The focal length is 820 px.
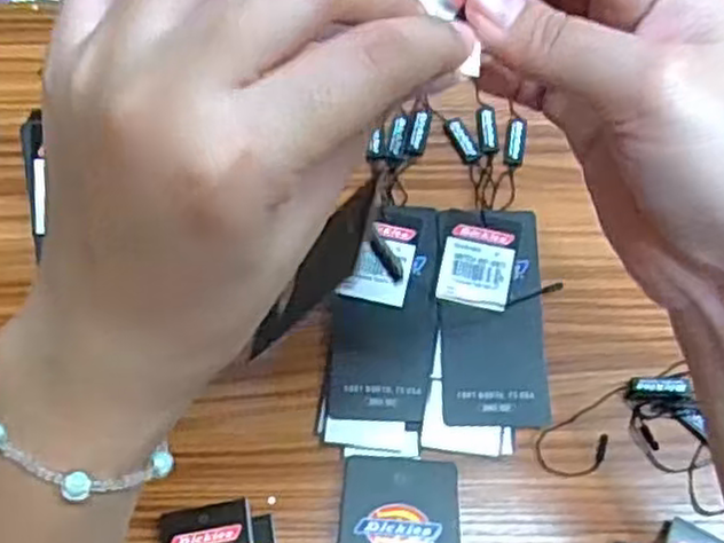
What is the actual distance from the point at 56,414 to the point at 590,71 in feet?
0.505

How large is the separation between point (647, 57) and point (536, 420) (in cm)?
22.4

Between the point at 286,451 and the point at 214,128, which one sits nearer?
the point at 214,128

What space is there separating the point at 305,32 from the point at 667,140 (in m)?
0.087

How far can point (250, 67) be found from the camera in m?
0.166

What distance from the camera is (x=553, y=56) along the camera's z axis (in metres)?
0.200

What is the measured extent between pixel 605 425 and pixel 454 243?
113mm

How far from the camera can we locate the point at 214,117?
160mm

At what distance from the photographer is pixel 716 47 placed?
0.196m

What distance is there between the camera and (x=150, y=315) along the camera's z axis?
18.6 centimetres

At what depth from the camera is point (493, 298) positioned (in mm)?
398

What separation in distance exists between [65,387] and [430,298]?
0.223 meters

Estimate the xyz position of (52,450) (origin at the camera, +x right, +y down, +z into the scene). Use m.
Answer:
(-0.077, 0.045, 0.207)

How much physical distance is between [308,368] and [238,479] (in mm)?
62

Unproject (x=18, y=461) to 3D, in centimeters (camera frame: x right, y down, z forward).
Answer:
(-8.6, 4.8, 20.7)

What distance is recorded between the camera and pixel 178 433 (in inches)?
15.05

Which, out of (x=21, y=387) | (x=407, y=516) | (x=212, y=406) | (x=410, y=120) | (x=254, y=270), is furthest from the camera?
(x=410, y=120)

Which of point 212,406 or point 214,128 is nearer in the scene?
point 214,128

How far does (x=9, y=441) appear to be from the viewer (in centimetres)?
20.9

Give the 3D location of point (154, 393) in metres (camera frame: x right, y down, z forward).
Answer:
(-0.051, 0.030, 0.203)

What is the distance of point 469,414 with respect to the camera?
381 millimetres

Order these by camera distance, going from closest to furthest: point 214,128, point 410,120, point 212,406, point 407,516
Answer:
point 214,128, point 407,516, point 212,406, point 410,120

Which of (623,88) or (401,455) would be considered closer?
(623,88)
